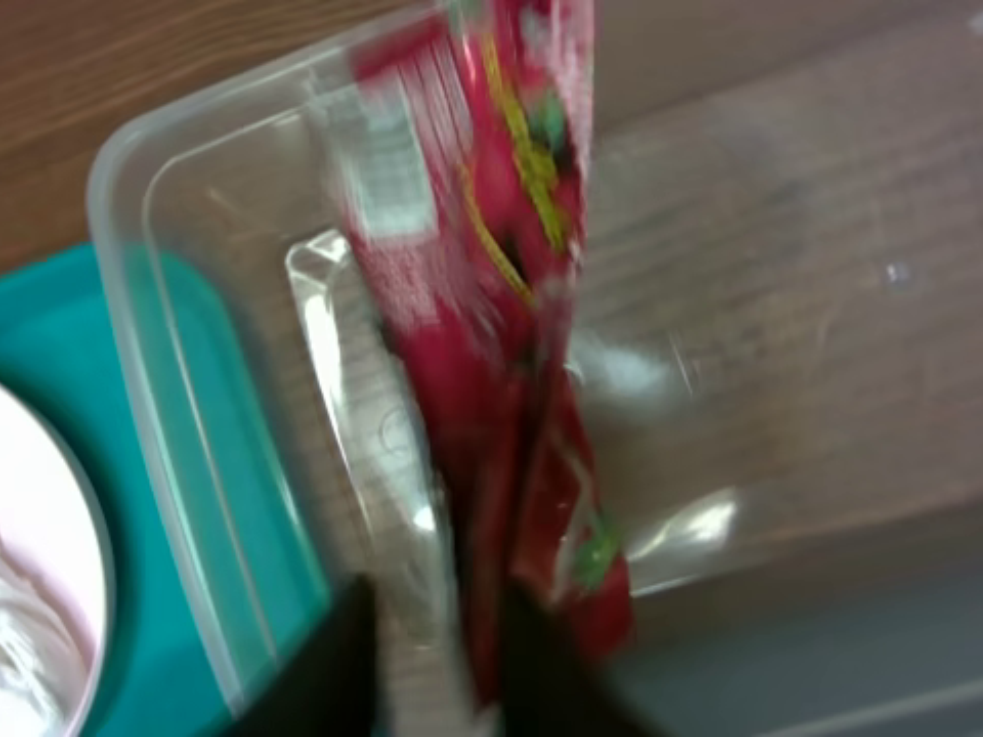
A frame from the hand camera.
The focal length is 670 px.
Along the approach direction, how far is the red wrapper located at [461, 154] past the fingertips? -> 1.8 in
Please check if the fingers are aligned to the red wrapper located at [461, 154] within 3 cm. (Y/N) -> N
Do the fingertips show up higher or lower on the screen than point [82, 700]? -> higher
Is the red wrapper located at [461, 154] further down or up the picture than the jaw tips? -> up
